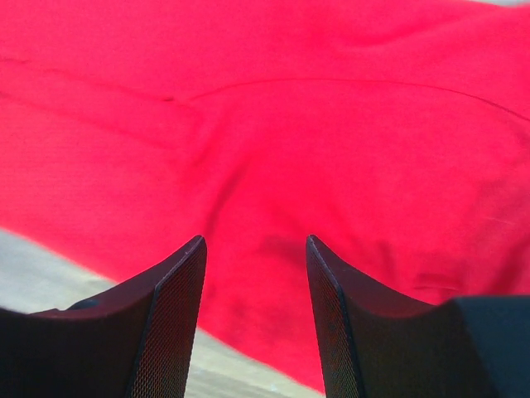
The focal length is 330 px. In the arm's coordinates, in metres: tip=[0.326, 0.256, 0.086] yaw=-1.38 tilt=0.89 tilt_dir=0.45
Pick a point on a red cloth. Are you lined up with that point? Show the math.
Red cloth: at (258, 124)
Going straight down, the gripper lands at: (288, 228)
Offset right in the picture ≈ -0.019 m
Offset up in the picture ≈ 0.067 m
Picture right, in the arm's axes = (cos(yaw), sin(yaw)) = (cos(-1.38), sin(-1.38)) = (0.190, -0.982)
Picture up, in the arm's axes = (-sin(yaw), cos(yaw)) = (0.982, 0.190)
Move = offset right × picture right + offset up × picture up = -0.019 × (0.190, -0.982) + 0.067 × (0.982, 0.190) = (0.062, 0.031) m
New position = tip + move = (0.326, 0.256) + (0.062, 0.031) = (0.388, 0.287) m
Length of the move = √(0.062² + 0.031²) = 0.069 m
Lined up (within 0.02 m)? 0.069 ≥ 0.02, so no
